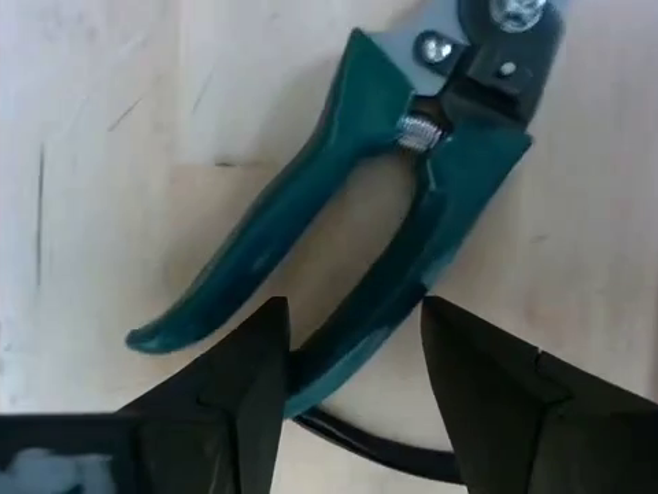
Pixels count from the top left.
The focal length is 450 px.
* **point (592, 28) depth:** 4.7 in
* **camera range gap point (176, 294) over point (453, 218):** 1.1 in
* **point (473, 464) camera range:** 3.2 in
* **point (303, 310) ↔ point (453, 218) distance:** 1.9 in
* **depth at point (394, 157):** 4.7 in
* **camera-to-point (303, 310) distance:** 4.9 in
* **camera range to point (549, 83):** 4.8 in
